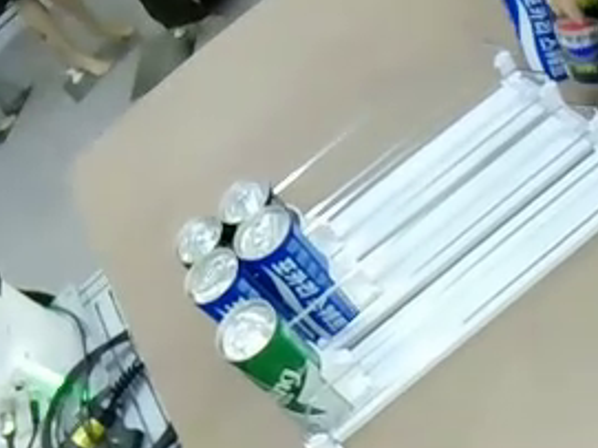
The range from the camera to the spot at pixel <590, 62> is 69.0cm.
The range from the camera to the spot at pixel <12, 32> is 483.5cm.
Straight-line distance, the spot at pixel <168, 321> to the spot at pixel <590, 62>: 50.6cm.
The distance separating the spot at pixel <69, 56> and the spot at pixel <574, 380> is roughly 352.2cm.
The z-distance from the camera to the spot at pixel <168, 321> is 85.6cm.
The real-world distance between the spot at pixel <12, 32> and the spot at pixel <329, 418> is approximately 480.7cm.
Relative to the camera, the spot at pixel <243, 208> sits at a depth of 69.6cm.
